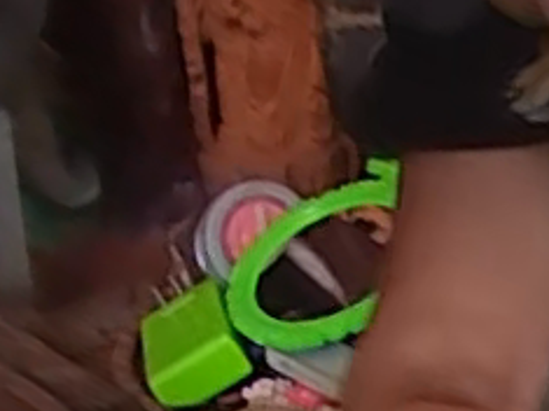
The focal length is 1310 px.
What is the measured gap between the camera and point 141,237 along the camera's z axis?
1041 millimetres

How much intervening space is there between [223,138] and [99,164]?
0.15 meters

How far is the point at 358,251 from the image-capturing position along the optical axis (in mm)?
1151

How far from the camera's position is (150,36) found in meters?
0.96

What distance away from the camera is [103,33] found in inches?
38.70

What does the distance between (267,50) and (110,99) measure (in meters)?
0.15

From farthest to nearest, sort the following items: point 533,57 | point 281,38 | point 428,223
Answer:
point 281,38 > point 428,223 > point 533,57

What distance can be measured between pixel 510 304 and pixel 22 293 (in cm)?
53.9

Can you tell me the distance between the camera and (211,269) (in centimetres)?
79.7

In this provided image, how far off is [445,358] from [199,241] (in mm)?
518

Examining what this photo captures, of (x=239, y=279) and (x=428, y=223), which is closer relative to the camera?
(x=428, y=223)

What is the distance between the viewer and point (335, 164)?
972 mm

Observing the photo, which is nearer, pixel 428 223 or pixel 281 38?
pixel 428 223

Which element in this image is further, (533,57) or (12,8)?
(12,8)

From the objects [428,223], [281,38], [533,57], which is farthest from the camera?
[281,38]

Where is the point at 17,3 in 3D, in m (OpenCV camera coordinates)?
(-0.145, -0.114, 0.749)

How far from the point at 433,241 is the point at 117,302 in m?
0.56

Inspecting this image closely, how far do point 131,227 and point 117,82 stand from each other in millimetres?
122

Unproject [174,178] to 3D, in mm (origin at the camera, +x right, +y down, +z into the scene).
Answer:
(-77, -21, 1024)

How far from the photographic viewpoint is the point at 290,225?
2.634 feet

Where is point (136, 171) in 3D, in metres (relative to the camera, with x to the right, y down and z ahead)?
(-0.109, -0.027, 1.059)

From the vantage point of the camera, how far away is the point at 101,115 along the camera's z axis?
3.422 feet

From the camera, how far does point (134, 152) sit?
1.05 m
